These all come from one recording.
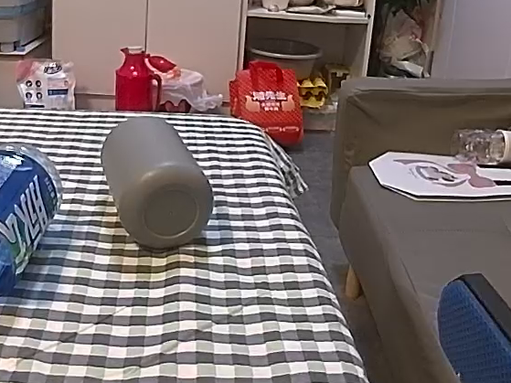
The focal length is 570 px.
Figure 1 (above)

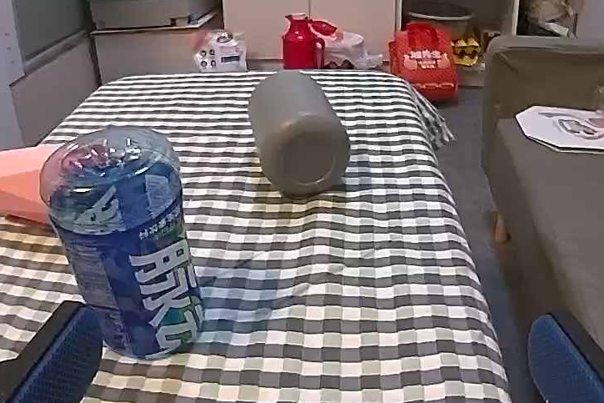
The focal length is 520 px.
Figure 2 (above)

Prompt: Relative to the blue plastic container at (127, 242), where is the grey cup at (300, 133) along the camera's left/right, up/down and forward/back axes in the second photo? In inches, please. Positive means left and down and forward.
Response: (-2.9, -2.2, +6.0)

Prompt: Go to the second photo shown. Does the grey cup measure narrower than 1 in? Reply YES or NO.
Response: NO

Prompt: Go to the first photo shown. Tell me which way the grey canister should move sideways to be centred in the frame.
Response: right

